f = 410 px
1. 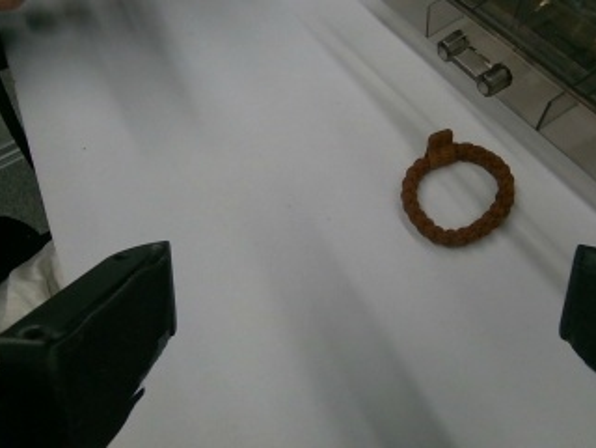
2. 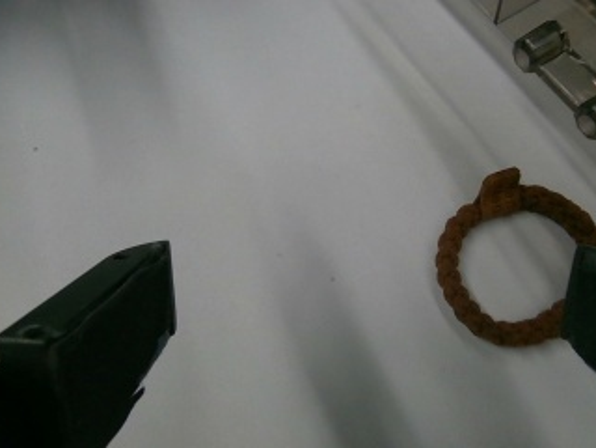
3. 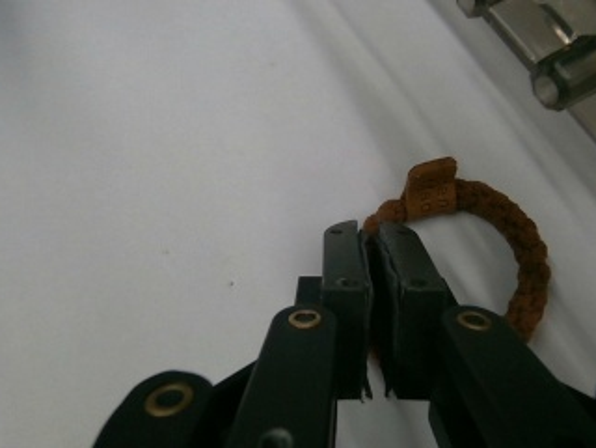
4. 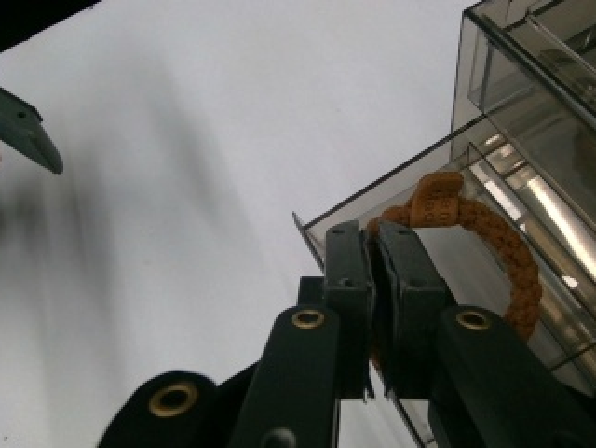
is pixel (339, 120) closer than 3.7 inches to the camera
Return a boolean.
False
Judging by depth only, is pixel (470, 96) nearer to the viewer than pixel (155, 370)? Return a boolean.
True
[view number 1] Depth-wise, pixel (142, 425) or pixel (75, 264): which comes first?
Pixel (142, 425).
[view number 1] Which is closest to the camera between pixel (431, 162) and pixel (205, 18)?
It looks like pixel (431, 162) is nearer.
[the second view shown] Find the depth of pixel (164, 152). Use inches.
I'd say 7.2 inches.
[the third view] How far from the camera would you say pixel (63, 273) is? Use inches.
I'd say 4.9 inches.
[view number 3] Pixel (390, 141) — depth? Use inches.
4.8 inches.
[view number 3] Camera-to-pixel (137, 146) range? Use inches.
The depth is 5.2 inches.
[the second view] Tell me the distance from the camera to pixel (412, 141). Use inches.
6.1 inches.
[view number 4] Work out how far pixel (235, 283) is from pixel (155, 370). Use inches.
roughly 2.2 inches
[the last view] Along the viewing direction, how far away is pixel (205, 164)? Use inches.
It's 9.4 inches away.
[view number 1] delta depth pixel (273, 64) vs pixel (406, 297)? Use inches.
Pixel (273, 64) is farther by 3.0 inches.
